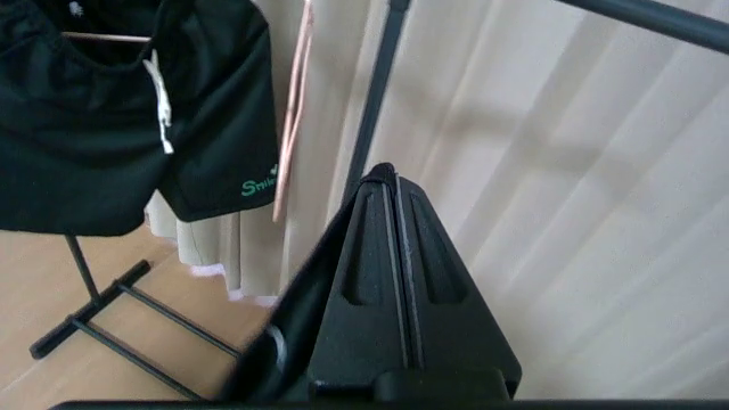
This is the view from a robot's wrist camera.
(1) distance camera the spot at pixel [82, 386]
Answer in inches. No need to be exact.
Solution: 41 in
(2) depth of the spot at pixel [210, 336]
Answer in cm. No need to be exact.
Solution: 121 cm
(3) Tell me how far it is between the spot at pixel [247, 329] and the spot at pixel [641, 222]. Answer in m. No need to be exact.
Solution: 1.16 m
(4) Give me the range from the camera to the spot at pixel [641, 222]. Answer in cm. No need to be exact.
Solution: 62 cm
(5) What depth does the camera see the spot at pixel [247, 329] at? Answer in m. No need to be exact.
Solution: 1.27 m
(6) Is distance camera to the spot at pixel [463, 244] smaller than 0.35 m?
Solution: no
